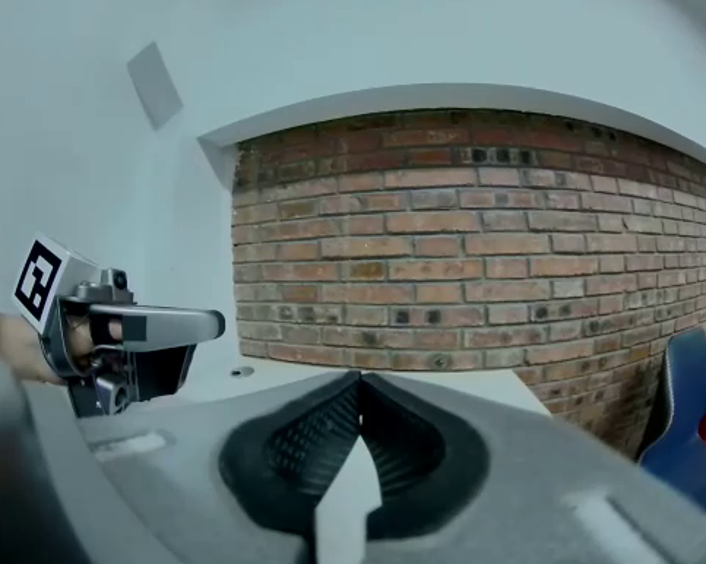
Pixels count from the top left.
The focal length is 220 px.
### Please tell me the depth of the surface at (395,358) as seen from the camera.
Close to 56.6 cm.

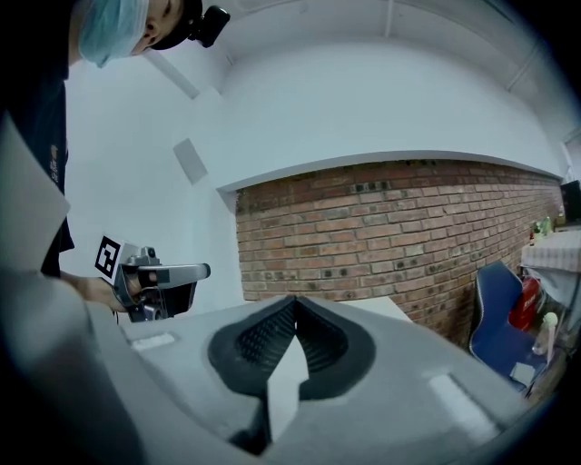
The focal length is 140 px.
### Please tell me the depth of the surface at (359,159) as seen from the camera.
Close to 58.1 cm.

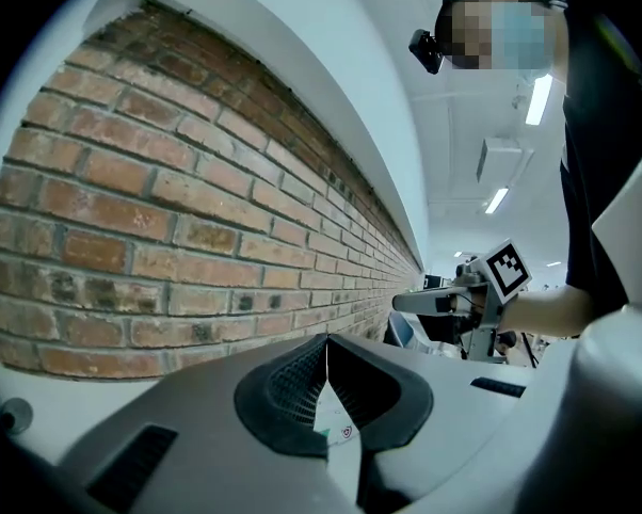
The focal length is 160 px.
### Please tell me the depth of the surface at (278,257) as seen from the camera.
Close to 38.4 cm.

